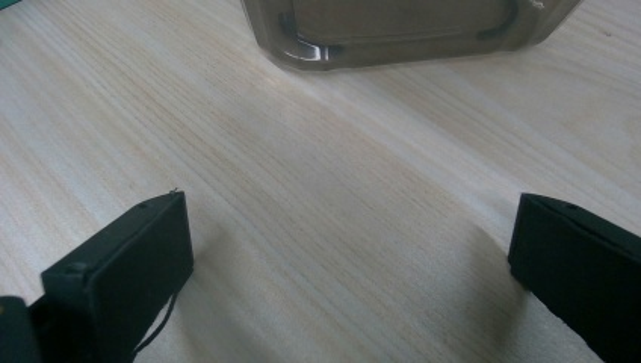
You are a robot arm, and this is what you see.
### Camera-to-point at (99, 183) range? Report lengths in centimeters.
11.0 cm

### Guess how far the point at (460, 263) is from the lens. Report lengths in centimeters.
9.8 cm

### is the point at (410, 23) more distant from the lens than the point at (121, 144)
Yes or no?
yes

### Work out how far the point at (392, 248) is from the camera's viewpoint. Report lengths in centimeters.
10.0 cm

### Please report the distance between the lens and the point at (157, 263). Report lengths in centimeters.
7.0 cm

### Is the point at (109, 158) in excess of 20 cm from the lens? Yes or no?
no

